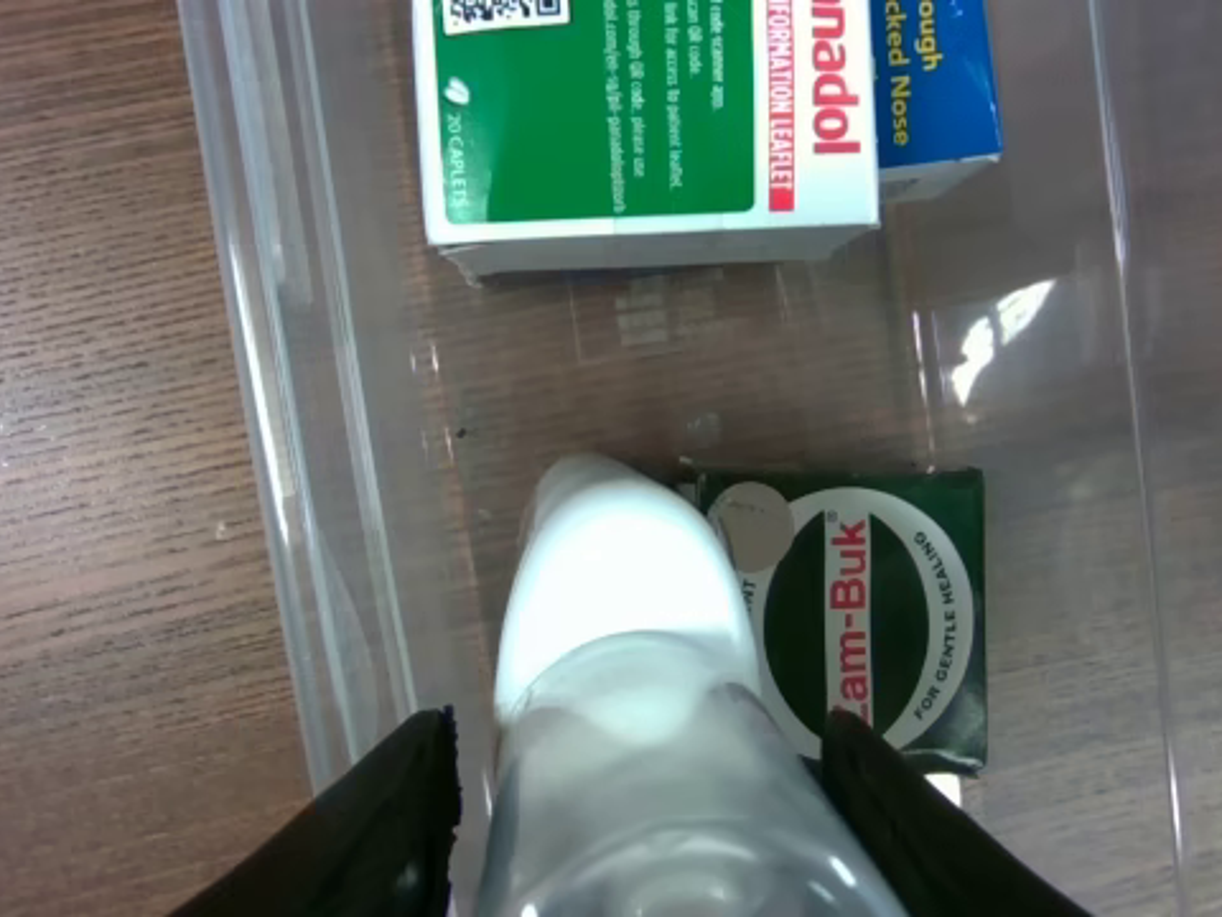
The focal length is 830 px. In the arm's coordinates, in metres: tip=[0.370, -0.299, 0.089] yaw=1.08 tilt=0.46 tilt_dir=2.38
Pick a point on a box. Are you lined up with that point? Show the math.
Box: pixel (650, 126)
Spot straight below the gripper: (635, 753)
Gap right in the picture ≈ 0.000 m
Gap up in the picture ≈ 0.070 m
Picture right, in the arm's axes = (cos(yaw), sin(yaw)) = (cos(1.08), sin(1.08)) = (0.471, 0.882)
Picture up, in the arm's axes = (-sin(yaw), cos(yaw)) = (-0.882, 0.471)
Move = gap right × picture right + gap up × picture up = 0.000 × (0.471, 0.882) + 0.070 × (-0.882, 0.471) = (-0.062, 0.033) m
New position = tip + move = (0.370, -0.299) + (-0.062, 0.033) = (0.308, -0.266) m
Distance to move = √((-0.062)² + 0.033²) = 0.070 m
Lined up (within 0.02 m)? 0.070 ≥ 0.02, so no
